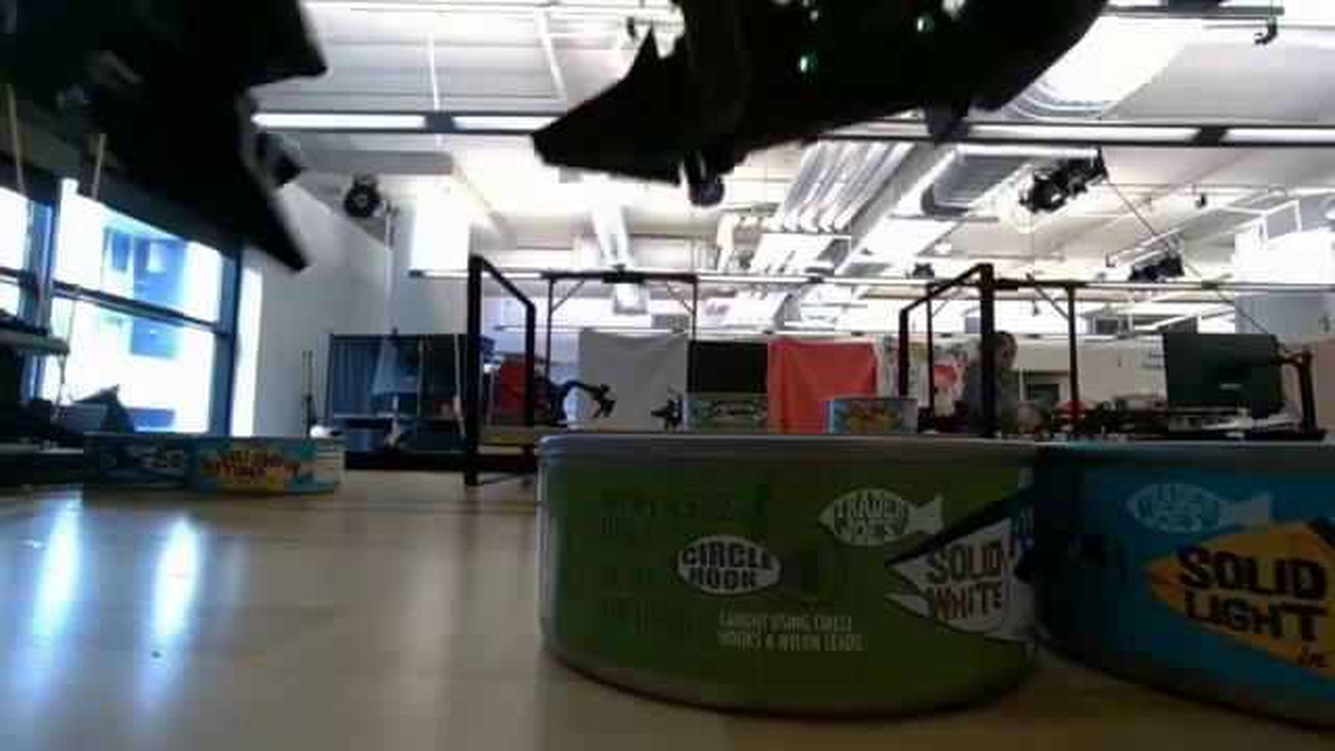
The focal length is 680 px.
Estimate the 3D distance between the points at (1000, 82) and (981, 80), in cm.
0.9
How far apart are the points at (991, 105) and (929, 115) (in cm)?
4.6
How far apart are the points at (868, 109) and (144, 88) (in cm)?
33.2
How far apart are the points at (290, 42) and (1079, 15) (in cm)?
38.9
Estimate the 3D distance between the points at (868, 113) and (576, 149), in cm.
14.8
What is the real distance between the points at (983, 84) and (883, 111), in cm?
4.9
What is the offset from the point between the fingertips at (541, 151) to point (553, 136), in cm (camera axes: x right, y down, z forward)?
0.9, -0.2, -1.6
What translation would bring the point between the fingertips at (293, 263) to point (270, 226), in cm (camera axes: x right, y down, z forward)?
-0.6, -1.7, -1.0
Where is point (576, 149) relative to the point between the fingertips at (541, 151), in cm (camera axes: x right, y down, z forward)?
2.1, 0.5, -1.8
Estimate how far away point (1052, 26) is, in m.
0.323
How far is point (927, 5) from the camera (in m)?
0.325
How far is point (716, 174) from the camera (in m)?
0.408
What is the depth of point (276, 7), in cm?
32.8
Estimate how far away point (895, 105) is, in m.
0.342
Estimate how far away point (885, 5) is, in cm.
32.8
